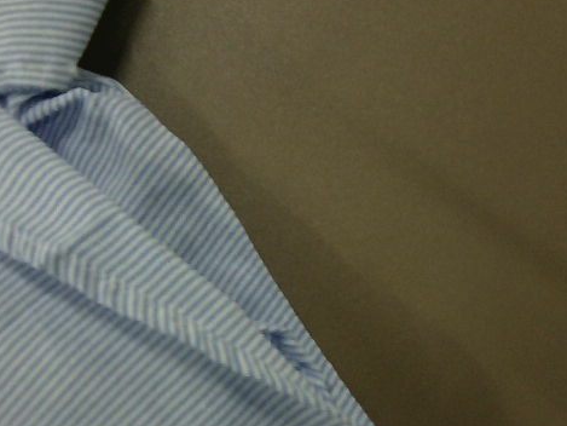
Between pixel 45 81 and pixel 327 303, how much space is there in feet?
0.342

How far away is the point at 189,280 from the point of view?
14.7 cm

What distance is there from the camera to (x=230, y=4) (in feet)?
0.591

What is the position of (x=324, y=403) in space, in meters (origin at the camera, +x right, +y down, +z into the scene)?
(0.011, 0.049, 0.141)

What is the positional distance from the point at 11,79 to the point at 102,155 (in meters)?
0.033

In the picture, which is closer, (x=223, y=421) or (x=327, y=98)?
(x=223, y=421)

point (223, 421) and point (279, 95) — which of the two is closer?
point (223, 421)

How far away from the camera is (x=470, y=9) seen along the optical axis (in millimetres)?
170

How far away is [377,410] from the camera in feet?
0.509

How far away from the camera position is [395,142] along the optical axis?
16.7cm

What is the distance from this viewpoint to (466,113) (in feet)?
0.543

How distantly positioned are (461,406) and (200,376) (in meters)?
0.072

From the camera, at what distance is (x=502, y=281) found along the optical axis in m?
0.157

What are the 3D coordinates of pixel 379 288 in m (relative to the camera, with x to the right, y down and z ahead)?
(0.028, 0.022, 0.160)

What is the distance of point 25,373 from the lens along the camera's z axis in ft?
0.487

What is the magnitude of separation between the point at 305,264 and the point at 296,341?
0.075 ft

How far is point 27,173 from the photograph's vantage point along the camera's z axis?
15.3 centimetres

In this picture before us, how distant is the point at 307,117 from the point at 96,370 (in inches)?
3.71

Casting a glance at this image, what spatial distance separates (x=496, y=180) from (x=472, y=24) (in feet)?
0.157

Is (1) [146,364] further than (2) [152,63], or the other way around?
(2) [152,63]

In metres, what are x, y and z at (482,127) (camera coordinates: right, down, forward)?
(0.058, -0.025, 0.164)
